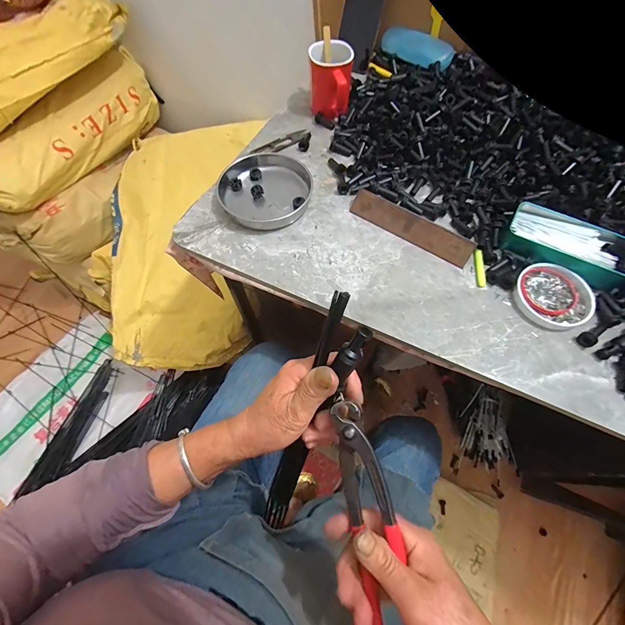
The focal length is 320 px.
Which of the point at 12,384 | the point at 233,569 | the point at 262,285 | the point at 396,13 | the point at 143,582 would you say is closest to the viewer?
the point at 143,582

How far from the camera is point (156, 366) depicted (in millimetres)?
915

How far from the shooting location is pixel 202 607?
24.7 cm

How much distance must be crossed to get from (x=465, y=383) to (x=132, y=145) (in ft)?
4.644

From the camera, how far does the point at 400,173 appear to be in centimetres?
50.8

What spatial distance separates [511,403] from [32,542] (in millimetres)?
1244

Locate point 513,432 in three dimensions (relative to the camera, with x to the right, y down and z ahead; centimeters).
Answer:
(66.9, 39.9, 105.0)

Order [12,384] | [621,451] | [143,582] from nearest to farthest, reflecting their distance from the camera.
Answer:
[143,582], [621,451], [12,384]

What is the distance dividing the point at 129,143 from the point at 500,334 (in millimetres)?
1236

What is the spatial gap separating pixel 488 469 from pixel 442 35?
3.844 ft

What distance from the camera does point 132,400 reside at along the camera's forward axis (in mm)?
1179

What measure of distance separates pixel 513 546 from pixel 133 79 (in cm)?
193.6

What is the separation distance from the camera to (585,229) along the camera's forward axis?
434 millimetres

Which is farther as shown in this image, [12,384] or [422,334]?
[12,384]

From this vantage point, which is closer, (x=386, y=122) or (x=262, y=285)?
(x=262, y=285)

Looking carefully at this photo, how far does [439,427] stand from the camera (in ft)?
3.665

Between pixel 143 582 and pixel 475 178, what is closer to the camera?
pixel 143 582

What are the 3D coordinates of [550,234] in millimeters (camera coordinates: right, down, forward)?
(335, -111, 445)

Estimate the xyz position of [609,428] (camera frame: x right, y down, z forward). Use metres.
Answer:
(0.324, 0.126, 0.345)

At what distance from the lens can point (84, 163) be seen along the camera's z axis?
938 millimetres

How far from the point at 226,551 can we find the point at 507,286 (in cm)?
46.4

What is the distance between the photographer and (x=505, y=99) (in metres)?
0.553

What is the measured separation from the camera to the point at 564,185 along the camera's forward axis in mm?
478
